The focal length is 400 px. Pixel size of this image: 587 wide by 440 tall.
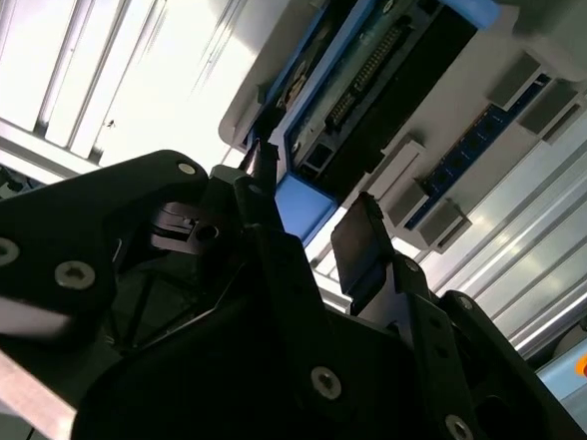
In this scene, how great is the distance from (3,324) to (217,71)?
0.23m

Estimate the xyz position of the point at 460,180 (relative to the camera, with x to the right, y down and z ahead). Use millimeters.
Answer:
(131, -31, 311)

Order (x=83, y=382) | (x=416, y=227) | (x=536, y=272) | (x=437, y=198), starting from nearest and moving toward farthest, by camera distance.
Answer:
(x=83, y=382)
(x=437, y=198)
(x=416, y=227)
(x=536, y=272)

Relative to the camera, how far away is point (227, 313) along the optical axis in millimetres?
80

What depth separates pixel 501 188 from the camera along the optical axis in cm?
32.6

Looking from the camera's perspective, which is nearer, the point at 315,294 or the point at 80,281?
the point at 80,281

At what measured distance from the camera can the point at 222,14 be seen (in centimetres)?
24.5

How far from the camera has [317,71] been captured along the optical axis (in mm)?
155

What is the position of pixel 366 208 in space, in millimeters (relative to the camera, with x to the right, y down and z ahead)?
(28, -5, 154)

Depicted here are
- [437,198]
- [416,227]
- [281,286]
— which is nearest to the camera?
[281,286]

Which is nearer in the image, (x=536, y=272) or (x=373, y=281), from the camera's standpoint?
(x=373, y=281)

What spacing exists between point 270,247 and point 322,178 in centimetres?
5.4

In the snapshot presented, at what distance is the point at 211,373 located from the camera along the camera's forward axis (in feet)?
0.22

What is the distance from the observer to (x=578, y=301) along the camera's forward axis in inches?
15.87

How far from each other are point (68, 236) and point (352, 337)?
0.202 feet

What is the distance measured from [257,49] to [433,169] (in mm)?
157

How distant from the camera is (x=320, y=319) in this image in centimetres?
7.8

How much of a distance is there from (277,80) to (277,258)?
188 mm

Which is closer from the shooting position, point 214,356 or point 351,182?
point 214,356

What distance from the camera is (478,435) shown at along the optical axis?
0.234 feet

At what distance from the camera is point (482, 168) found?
1.010 ft

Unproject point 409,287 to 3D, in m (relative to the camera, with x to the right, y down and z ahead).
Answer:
(0.034, 0.020, 0.116)

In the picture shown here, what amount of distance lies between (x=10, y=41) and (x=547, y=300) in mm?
503
